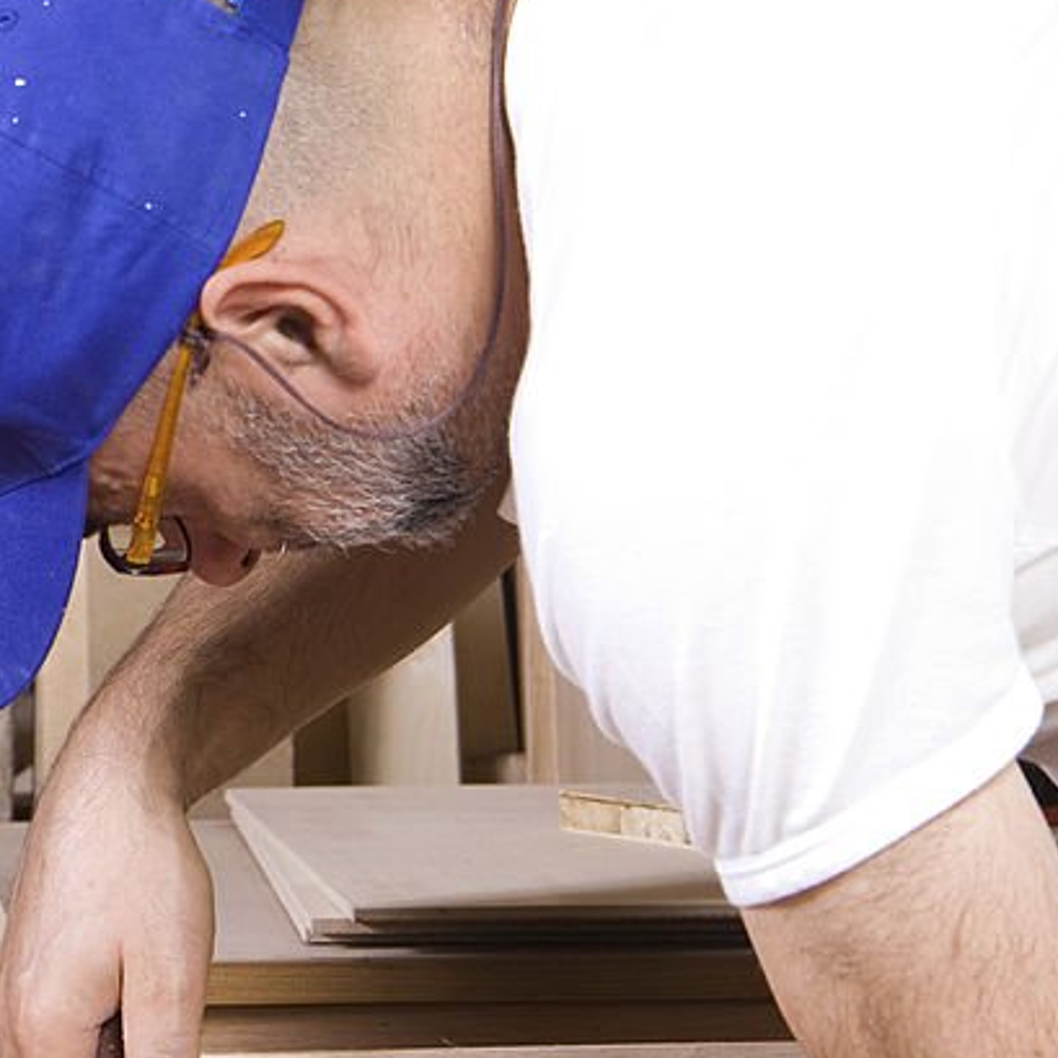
camera to the blue baseball cap at x=27, y=236 distance pls
(a) 8 feet (b) 4 feet (c) 3 feet
(b)
How far does the eyeglasses at x=148, y=505 lie from the point of view of this shot?
(a) 5 feet (b) 7 feet
(a)
